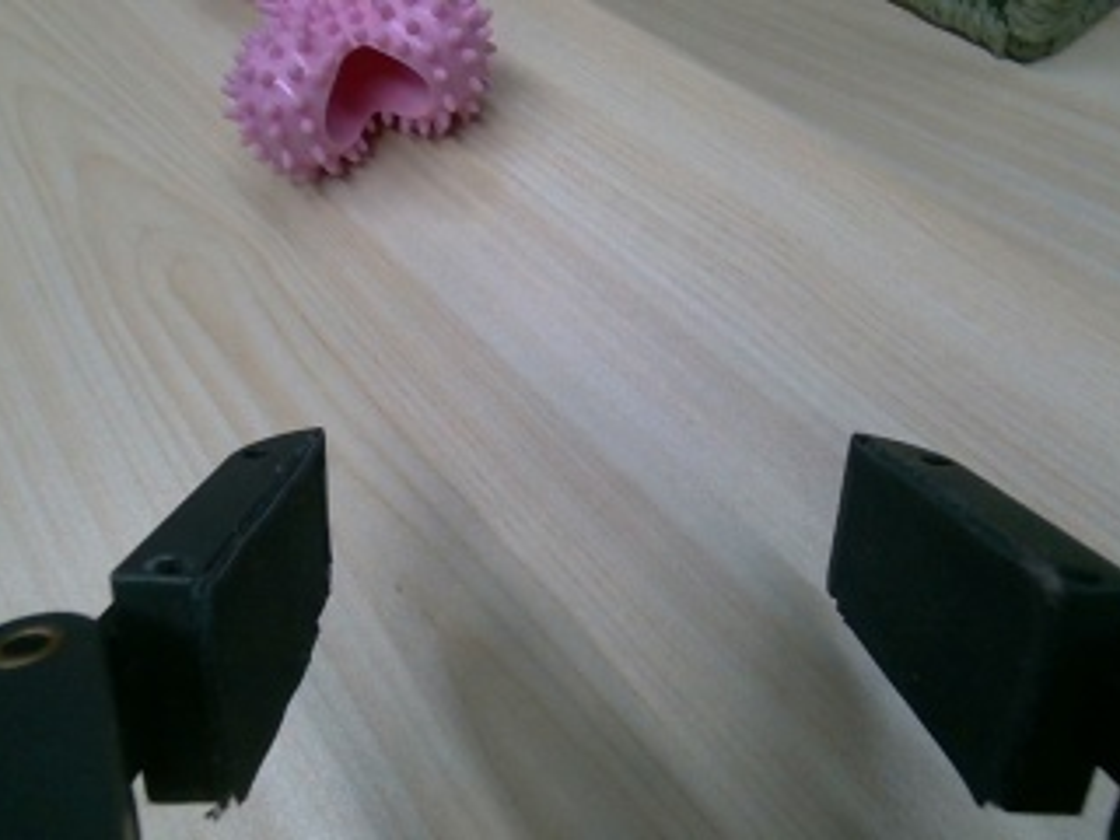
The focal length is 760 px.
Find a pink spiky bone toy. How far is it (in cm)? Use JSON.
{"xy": [351, 64], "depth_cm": 16.2}
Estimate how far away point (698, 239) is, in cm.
14.9
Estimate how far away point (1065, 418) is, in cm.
12.1
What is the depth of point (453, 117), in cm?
17.7
